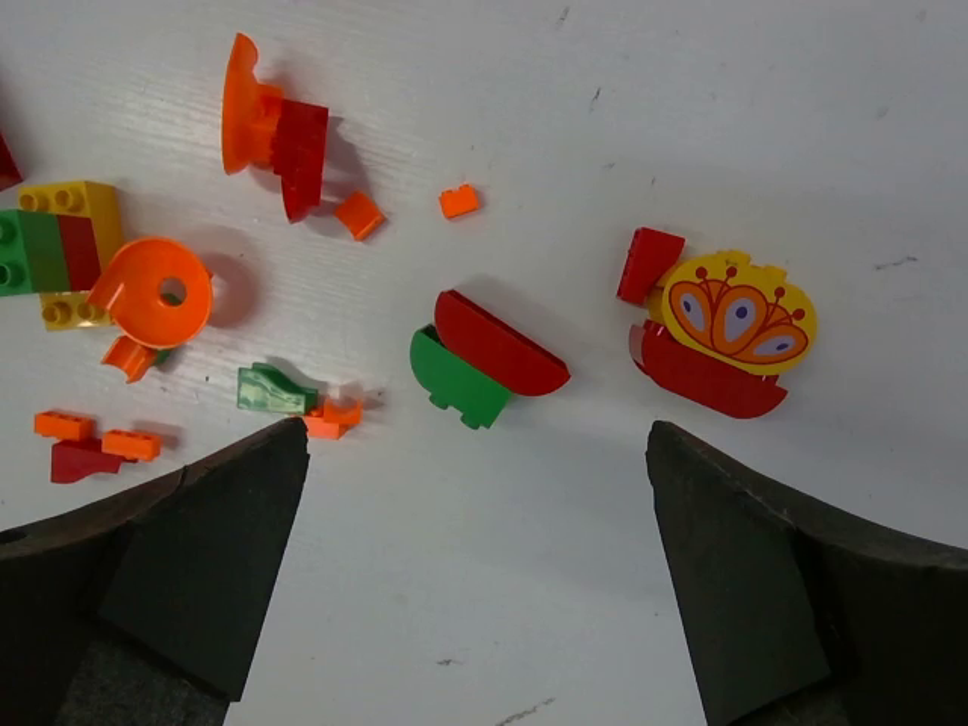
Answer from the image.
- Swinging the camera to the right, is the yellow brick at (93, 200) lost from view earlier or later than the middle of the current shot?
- Earlier.
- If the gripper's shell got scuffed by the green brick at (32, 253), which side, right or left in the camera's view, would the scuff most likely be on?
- Left.
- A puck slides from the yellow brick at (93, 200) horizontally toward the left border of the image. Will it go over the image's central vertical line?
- No.
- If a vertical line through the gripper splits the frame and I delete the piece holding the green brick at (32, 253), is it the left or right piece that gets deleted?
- Left.
